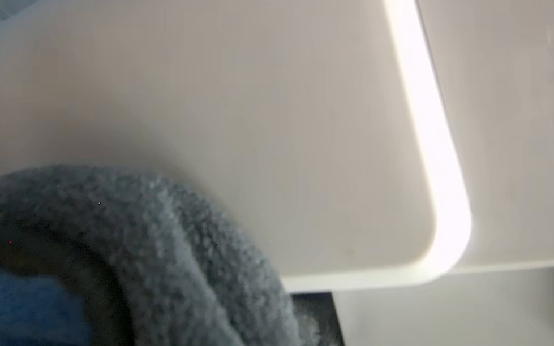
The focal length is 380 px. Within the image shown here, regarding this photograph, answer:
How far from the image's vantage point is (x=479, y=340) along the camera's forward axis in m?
0.10

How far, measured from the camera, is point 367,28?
2.89 inches

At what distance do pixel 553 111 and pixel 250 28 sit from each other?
6.0cm

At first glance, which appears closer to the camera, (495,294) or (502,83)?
(502,83)

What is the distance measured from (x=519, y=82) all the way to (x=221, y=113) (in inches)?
2.38

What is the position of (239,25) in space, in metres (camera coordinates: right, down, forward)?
(-0.009, -0.032, 0.082)

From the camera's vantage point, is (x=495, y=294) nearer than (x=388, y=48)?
No

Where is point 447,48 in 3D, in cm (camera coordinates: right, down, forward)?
(3.4, -2.4, 7.6)

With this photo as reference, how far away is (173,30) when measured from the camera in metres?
0.09

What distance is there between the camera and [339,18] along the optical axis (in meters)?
0.07

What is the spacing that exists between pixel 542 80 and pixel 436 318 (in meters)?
0.06

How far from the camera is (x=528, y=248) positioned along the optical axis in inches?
3.16

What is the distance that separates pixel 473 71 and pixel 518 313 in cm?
5.4

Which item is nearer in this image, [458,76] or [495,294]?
[458,76]

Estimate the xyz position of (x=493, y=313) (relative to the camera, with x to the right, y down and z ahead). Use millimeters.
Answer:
(49, 29, 99)

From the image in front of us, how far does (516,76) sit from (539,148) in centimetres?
1.3

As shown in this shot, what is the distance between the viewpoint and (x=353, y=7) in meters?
0.07

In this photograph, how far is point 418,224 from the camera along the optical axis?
0.255 ft

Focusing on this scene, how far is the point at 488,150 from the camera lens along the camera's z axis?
7.8 cm

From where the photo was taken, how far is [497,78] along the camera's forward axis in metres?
0.07
